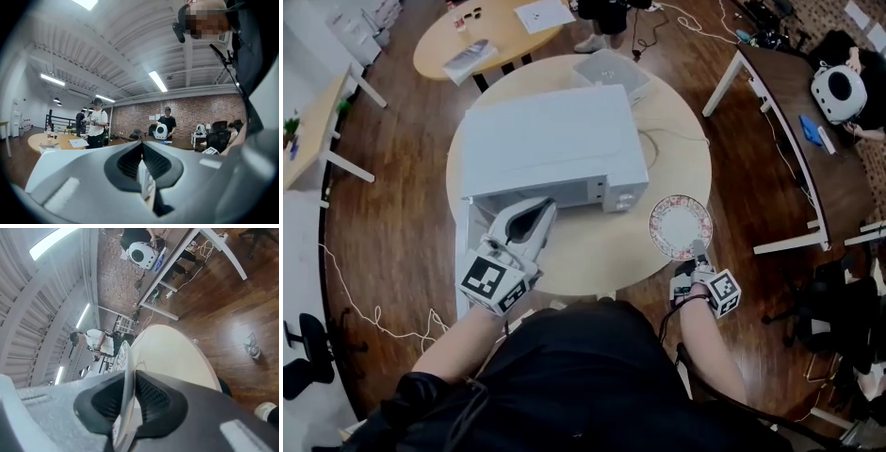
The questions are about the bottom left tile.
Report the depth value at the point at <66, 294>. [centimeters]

184.9 cm

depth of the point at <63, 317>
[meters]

2.288 m

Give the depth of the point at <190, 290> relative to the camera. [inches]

48.9 in

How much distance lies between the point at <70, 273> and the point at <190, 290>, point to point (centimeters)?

340.9 cm

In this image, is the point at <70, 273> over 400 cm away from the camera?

no

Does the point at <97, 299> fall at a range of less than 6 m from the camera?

yes

